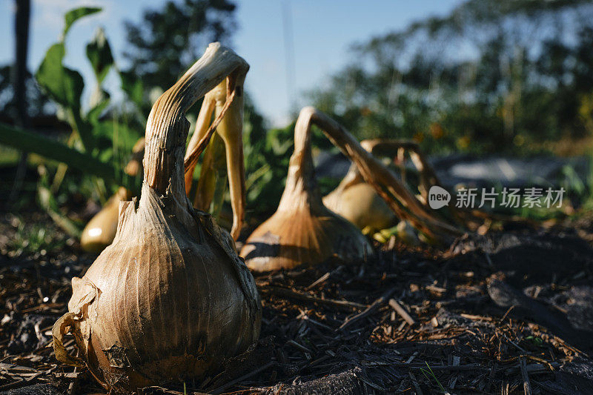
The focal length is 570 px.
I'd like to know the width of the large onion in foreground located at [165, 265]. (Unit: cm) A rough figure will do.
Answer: 8 centimeters
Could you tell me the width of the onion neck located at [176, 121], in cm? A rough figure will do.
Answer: 2 centimeters
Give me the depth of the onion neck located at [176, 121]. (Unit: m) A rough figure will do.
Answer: 0.29 meters
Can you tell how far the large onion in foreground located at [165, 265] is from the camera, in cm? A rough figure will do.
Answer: 28 centimeters
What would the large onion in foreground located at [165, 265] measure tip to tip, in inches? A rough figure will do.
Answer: 7 inches
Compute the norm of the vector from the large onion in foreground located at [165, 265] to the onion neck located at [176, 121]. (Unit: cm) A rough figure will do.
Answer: 7 centimeters
